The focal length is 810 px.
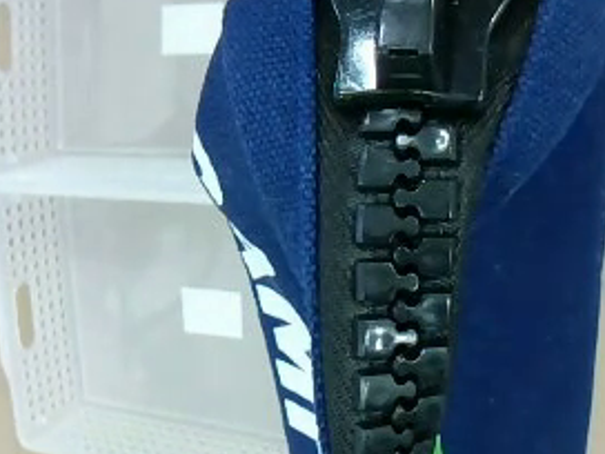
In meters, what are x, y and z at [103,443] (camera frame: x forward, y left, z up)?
(0.604, 0.158, -0.167)

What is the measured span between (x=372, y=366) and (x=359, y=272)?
12 mm

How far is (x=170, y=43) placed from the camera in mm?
569

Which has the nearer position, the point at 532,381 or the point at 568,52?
the point at 568,52

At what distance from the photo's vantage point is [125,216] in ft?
2.009

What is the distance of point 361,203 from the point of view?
0.101 m

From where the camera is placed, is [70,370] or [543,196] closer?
[543,196]

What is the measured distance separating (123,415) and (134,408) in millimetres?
11

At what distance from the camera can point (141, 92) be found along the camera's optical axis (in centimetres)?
58.6

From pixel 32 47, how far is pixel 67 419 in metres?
0.299

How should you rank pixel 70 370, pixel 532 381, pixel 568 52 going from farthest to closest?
pixel 70 370 → pixel 532 381 → pixel 568 52

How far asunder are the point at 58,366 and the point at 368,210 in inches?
23.25

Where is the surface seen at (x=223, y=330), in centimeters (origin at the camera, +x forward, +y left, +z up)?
(59.8, 5.9, -7.7)

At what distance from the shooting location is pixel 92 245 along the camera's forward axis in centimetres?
63.1

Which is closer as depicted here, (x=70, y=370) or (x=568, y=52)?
(x=568, y=52)

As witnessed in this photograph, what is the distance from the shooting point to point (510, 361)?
0.448ft

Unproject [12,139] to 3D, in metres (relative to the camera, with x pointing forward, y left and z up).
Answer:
(0.579, 0.218, 0.067)

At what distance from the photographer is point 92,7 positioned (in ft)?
1.934

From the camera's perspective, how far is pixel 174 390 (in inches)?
24.72

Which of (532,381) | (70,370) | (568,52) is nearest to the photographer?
(568,52)

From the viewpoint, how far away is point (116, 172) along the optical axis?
0.551 metres

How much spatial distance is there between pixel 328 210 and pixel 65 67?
55.4 cm

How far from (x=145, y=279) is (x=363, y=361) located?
531mm
